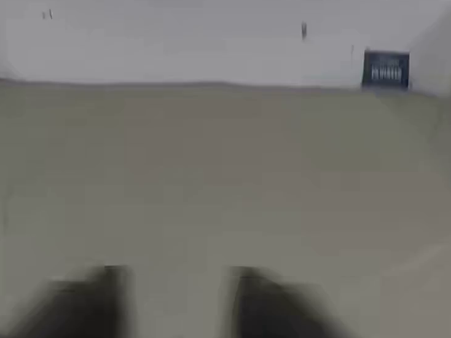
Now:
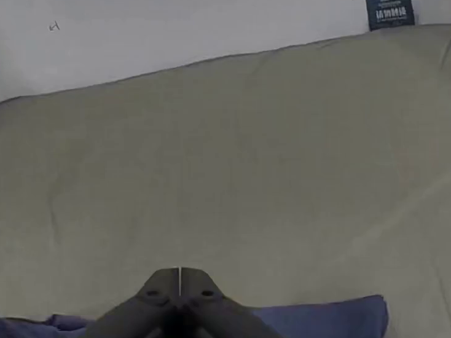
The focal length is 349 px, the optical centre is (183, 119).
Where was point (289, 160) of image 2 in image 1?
[262, 205]
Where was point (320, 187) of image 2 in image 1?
[290, 240]
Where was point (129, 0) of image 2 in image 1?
[129, 6]
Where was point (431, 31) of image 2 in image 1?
[424, 99]
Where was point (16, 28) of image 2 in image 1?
[9, 8]
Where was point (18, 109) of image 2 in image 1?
out of view
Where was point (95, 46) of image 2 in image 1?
[84, 44]
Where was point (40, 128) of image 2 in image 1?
[11, 116]
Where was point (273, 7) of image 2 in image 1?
[271, 43]
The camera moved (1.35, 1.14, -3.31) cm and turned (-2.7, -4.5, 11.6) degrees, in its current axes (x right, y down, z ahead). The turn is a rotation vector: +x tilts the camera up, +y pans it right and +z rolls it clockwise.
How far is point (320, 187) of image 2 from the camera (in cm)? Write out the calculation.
Match in image 1: (290, 240)
Lens distortion: too large to triangulate
Depth by eye ~ 48.2 cm
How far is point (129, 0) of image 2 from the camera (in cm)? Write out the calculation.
Match in image 1: (129, 6)
Lens distortion: too large to triangulate
Depth by eye ~ 124.5 cm
